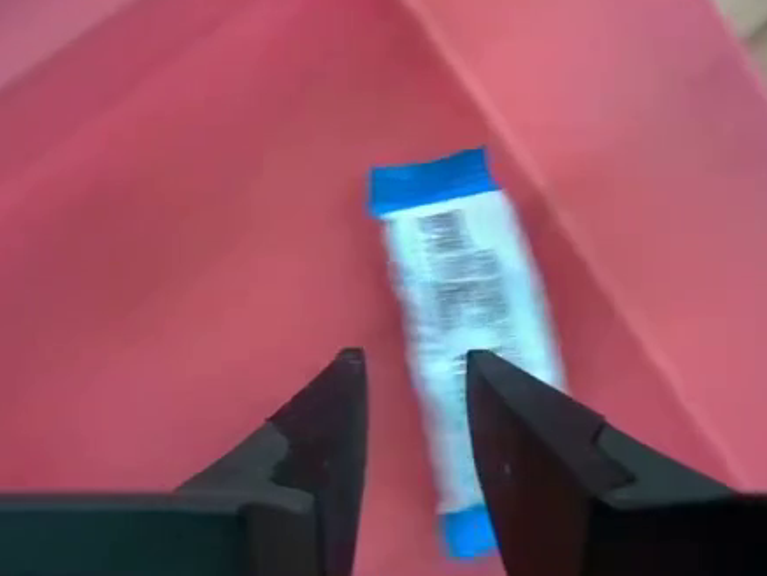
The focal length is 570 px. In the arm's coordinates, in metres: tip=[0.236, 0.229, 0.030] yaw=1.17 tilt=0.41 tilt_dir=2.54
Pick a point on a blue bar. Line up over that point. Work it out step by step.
Blue bar: pixel (458, 329)
Where the gripper would land: (396, 357)
Error right in the picture ≈ 0.012 m
Error up in the picture ≈ 0.007 m
Picture right, in the arm's axes = (cos(yaw), sin(yaw)) = (cos(1.17), sin(1.17)) = (0.390, 0.921)
Picture up, in the arm's axes = (-sin(yaw), cos(yaw)) = (-0.921, 0.390)
Move = error right · picture right + error up · picture up = 0.012 · (0.390, 0.921) + 0.007 · (-0.921, 0.390) = (-0.002, 0.014) m
Target = tip + move = (0.236, 0.229) + (-0.002, 0.014) = (0.234, 0.243) m
Distance to move = √((-0.002)² + 0.014²) = 0.014 m
Lined up already (within 0.02 m)? 0.014 < 0.02, so yes
